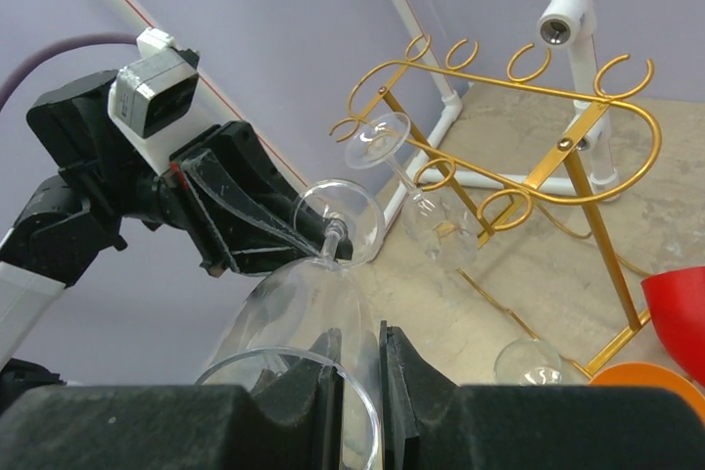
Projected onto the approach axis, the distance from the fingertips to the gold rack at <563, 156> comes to 14.0 cm.
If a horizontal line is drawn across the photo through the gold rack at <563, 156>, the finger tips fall below it.
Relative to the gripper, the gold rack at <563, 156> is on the right.
